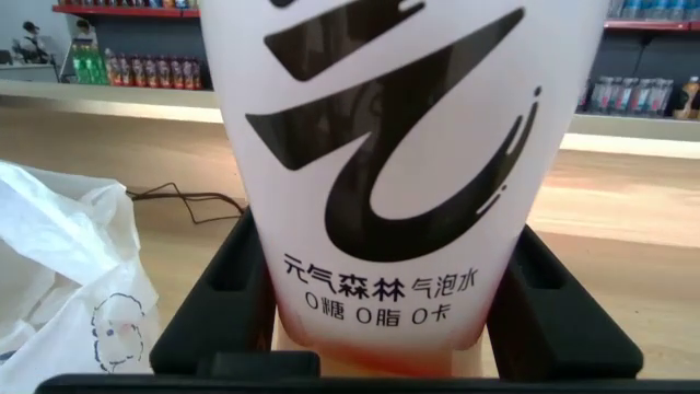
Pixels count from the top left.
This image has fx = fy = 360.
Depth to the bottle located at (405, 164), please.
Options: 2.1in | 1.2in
2.1in
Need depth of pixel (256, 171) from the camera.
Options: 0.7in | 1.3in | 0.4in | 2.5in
2.5in
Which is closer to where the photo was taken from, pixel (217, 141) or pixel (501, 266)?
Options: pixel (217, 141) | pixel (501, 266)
pixel (501, 266)
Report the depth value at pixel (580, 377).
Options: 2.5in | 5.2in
2.5in
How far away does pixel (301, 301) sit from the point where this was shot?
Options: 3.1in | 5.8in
3.1in
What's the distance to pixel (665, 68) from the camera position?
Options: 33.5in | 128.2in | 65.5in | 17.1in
65.5in
